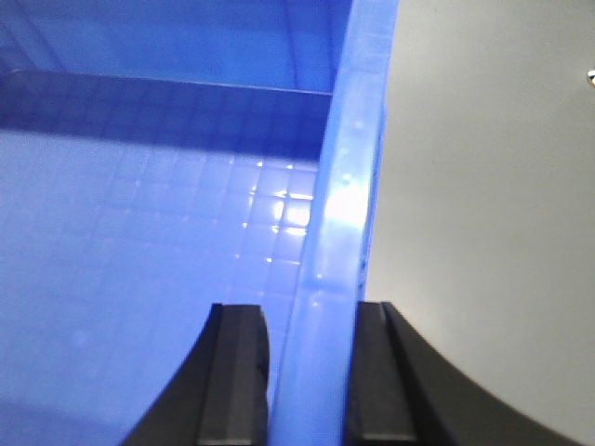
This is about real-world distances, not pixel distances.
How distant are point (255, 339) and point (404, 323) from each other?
0.03 metres

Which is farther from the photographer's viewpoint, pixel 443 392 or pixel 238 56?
pixel 238 56

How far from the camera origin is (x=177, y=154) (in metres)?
0.31

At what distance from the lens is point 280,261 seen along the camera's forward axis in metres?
0.31

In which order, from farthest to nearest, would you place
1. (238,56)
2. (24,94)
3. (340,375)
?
1. (24,94)
2. (238,56)
3. (340,375)

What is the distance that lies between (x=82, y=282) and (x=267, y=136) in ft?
0.51

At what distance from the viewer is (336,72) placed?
1.138ft

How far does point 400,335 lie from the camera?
96 millimetres

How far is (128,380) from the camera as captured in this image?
268 mm

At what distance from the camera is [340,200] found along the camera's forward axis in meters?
0.12

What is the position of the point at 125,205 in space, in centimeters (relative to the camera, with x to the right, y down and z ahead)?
(-11.0, -0.2, 29.7)

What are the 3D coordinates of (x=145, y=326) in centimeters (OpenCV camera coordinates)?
(-9.0, 7.1, 27.4)

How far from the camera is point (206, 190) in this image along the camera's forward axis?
11.56 inches

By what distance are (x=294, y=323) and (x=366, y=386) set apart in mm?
33

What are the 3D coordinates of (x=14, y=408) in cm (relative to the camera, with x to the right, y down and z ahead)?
(-16.7, 11.9, 27.2)

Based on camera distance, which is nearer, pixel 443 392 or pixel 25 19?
pixel 443 392

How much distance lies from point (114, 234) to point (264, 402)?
240 millimetres

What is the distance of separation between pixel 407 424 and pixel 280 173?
0.25 m

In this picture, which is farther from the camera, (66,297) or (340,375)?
(66,297)

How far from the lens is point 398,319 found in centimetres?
10.4

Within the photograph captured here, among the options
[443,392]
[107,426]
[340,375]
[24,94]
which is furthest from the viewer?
[24,94]

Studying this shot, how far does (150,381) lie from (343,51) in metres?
0.21

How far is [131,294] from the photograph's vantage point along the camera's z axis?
0.901 feet
